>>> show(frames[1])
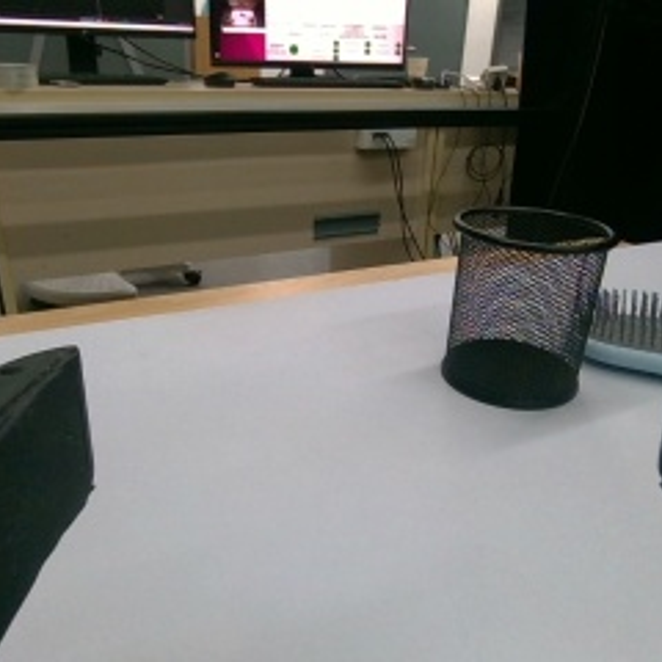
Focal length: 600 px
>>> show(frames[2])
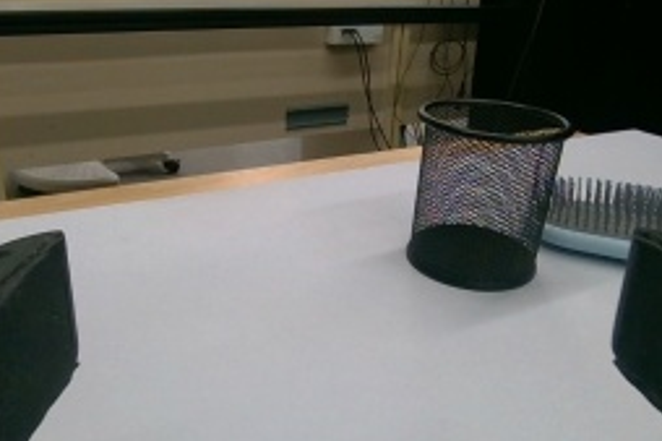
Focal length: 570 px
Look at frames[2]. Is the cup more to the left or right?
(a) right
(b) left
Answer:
a
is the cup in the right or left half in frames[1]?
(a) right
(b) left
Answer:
a
